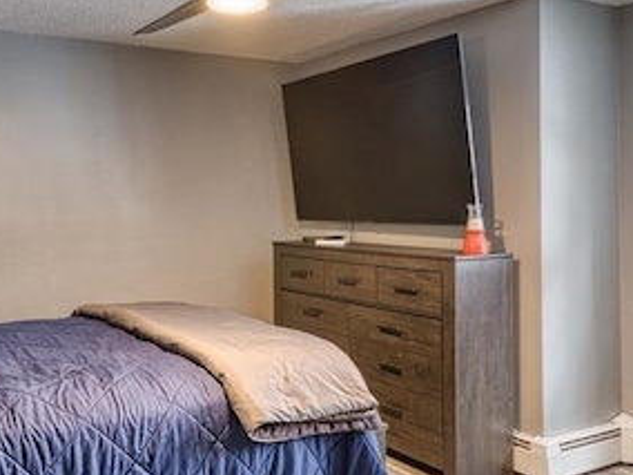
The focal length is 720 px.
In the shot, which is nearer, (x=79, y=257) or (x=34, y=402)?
(x=34, y=402)

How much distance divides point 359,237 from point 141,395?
2.52 metres

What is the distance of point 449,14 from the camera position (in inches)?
150

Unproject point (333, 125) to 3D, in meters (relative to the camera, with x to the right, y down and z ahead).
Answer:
(0.09, -0.68, 4.42)

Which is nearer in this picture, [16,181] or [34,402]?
[34,402]

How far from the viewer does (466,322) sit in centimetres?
343

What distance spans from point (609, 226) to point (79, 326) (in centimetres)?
263

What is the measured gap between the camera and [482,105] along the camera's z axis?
3.75m

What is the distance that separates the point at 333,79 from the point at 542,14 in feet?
4.25

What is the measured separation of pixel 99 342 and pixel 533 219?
206cm

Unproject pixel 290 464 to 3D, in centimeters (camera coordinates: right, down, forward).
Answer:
(-9, 73, 239)

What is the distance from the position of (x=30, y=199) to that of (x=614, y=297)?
125 inches

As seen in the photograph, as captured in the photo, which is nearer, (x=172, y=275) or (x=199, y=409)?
(x=199, y=409)

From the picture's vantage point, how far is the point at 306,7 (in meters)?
3.57

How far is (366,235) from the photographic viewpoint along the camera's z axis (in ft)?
14.8

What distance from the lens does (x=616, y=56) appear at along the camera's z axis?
3.79 meters

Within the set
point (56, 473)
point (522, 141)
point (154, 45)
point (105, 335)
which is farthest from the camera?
point (154, 45)

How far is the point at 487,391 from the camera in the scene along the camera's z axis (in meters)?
3.53

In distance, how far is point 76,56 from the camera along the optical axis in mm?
4115

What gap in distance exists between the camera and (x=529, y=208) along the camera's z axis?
3.55m

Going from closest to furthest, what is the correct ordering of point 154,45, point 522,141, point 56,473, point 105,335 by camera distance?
1. point 56,473
2. point 105,335
3. point 522,141
4. point 154,45

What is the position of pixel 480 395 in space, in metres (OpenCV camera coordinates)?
(0.74, 0.72, 3.50)

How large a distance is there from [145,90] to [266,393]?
8.76 feet
